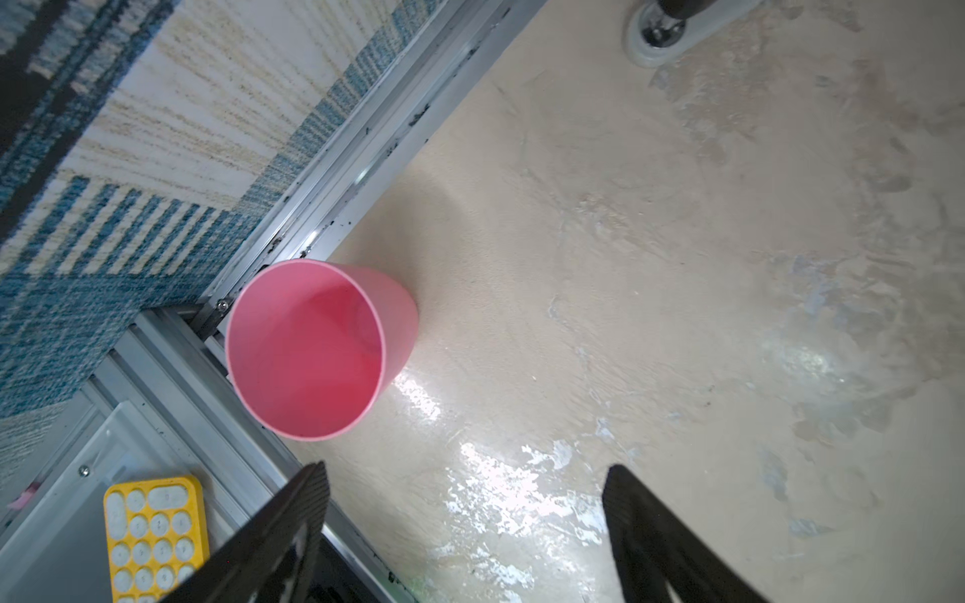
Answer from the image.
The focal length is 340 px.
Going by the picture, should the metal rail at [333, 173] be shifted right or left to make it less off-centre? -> right
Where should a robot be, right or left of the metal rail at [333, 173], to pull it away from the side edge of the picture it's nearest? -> right
